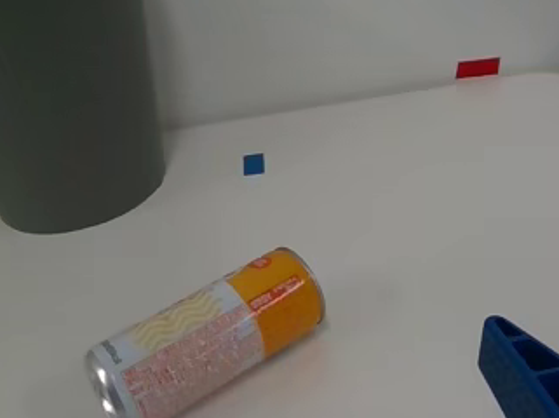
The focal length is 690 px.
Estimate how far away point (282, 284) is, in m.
0.390
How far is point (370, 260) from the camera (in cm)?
47.3
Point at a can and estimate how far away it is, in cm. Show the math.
Pixel: (208, 343)
Endpoints: (101, 402), (317, 286)
Size in pixels = √((317 - 101)² + (402 - 286)²) = 245 px
True size ≈ 13.5 cm
Distance = focal length · true size / size in pixels = 690 · 13.5 / 245 = 38.0 cm
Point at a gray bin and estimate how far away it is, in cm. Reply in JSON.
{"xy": [35, 79], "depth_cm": 49.9}
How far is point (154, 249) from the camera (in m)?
0.526
